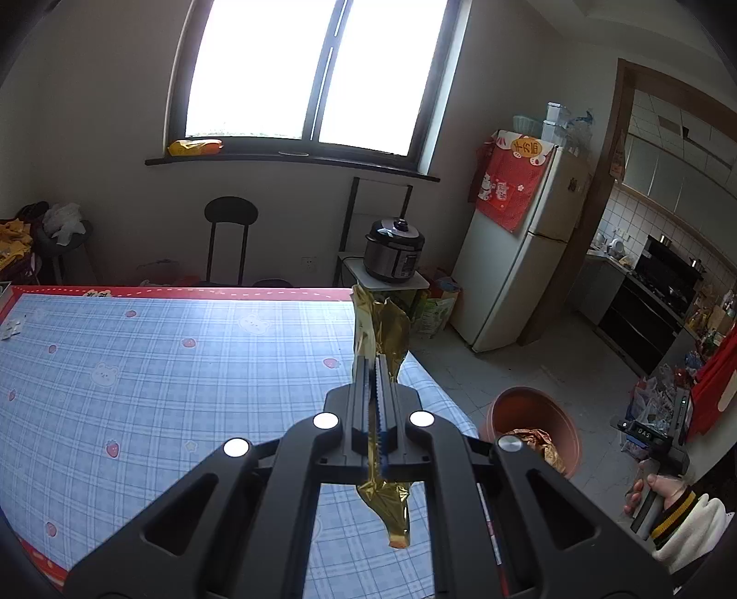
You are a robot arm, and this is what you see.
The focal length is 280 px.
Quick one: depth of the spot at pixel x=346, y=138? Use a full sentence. The spot at pixel x=346, y=138 is at a depth of 4.5 feet.
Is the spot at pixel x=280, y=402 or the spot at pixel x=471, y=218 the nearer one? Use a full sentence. Depth-wise, of the spot at pixel x=280, y=402 and the spot at pixel x=471, y=218, the nearer is the spot at pixel x=280, y=402.
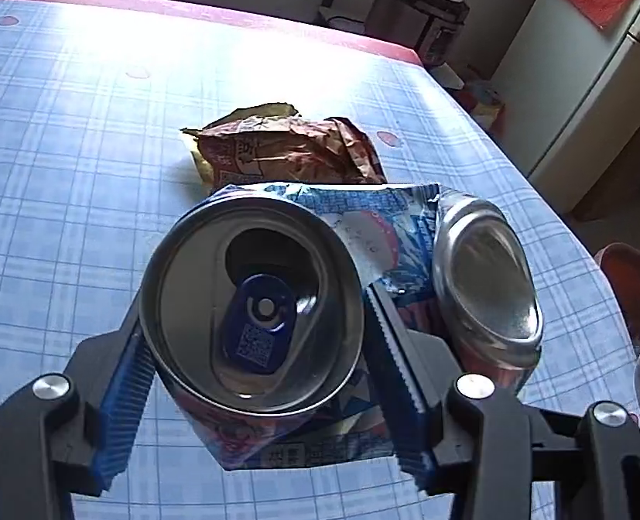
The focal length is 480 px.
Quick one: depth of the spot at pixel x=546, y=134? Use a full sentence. The spot at pixel x=546, y=134 is at a depth of 5.2 feet.
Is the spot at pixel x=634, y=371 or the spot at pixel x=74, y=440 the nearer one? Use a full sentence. Depth-wise, of the spot at pixel x=634, y=371 and the spot at pixel x=74, y=440, the nearer is the spot at pixel x=74, y=440.
